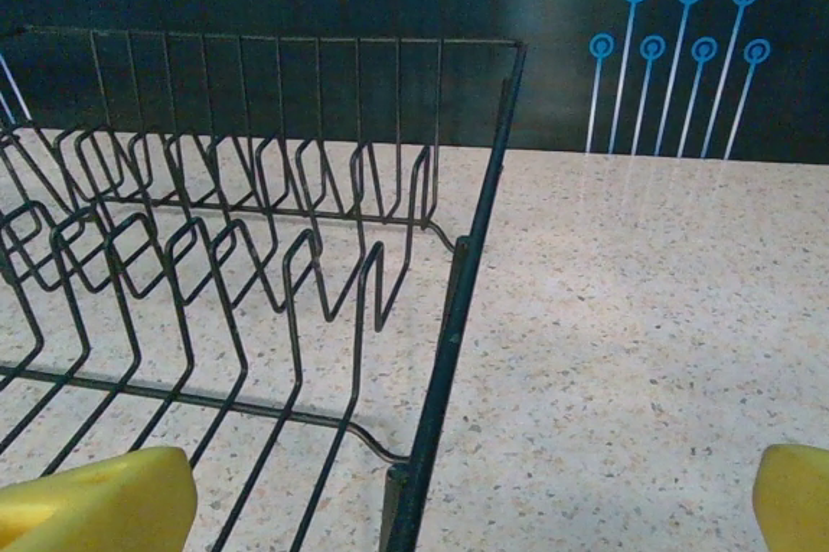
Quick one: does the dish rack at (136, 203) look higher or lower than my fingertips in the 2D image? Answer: The dish rack at (136, 203) is higher in the 2D image.
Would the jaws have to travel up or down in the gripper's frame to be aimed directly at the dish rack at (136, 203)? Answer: Move the gripper down.
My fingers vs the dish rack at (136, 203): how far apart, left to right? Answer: Approximately 24.1 centimeters left.
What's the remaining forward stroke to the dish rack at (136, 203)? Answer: Around 31.7 centimeters forward.
